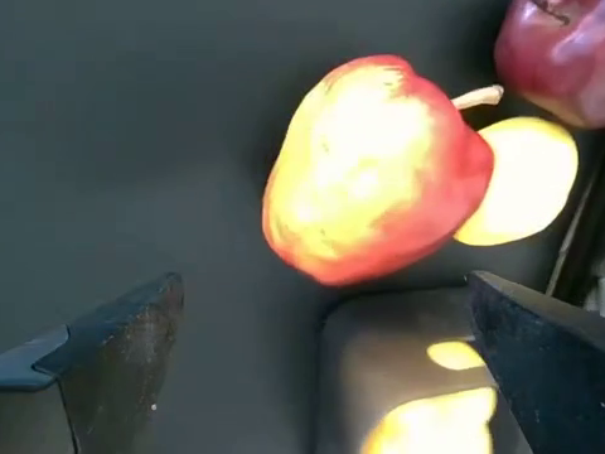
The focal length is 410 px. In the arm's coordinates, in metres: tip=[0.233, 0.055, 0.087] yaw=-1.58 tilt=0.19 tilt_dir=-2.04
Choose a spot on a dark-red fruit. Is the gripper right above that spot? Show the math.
Dark-red fruit: pixel (600, 51)
Where the gripper would land: (303, 224)
Gap right in the image ~ 0.127 m
Gap up in the image ~ 0.057 m
Image right, in the arm's axes = (cos(yaw), sin(yaw)) = (cos(-1.58), sin(-1.58)) = (-0.009, -1.000)
Image up, in the arm's axes = (-sin(yaw), cos(yaw)) = (1.000, -0.009)
Move = gap right * image right + gap up * image up = 0.127 * (-0.009, -1.000) + 0.057 * (1.000, -0.009) = (0.056, -0.128) m
Target = tip + move = (0.233, 0.055) + (0.056, -0.128) = (0.289, -0.073) m
Length of the move = sqrt(0.056**2 + (-0.128)**2) = 0.140 m
Lined up (within 0.02 m)? 0.140 >= 0.02, so no
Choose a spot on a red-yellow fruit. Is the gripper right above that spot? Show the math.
Red-yellow fruit: pixel (380, 170)
Where the gripper would land: (303, 224)
Gap right in the image ~ 0.024 m
Gap up in the image ~ 0.021 m
Image right, in the arm's axes = (cos(yaw), sin(yaw)) = (cos(-1.58), sin(-1.58)) = (-0.009, -1.000)
Image up, in the arm's axes = (-sin(yaw), cos(yaw)) = (1.000, -0.009)
Move = gap right * image right + gap up * image up = 0.024 * (-0.009, -1.000) + 0.021 * (1.000, -0.009) = (0.021, -0.024) m
Target = tip + move = (0.233, 0.055) + (0.021, -0.024) = (0.254, 0.031) m
Length of the move = sqrt(0.021**2 + (-0.024)**2) = 0.032 m
Lined up (within 0.02 m)? 0.032 >= 0.02, so no
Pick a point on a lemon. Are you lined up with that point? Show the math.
Lemon: pixel (524, 177)
Where the gripper would land: (303, 224)
Gap right in the image ~ 0.107 m
Gap up in the image ~ 0.004 m
Image right, in the arm's axes = (cos(yaw), sin(yaw)) = (cos(-1.58), sin(-1.58)) = (-0.009, -1.000)
Image up, in the arm's axes = (-sin(yaw), cos(yaw)) = (1.000, -0.009)
Move = gap right * image right + gap up * image up = 0.107 * (-0.009, -1.000) + 0.004 * (1.000, -0.009) = (0.003, -0.107) m
Target = tip + move = (0.233, 0.055) + (0.003, -0.107) = (0.236, -0.052) m
Length of the move = sqrt(0.003**2 + (-0.107)**2) = 0.107 m
Lined up (within 0.02 m)? 0.107 >= 0.02, so no
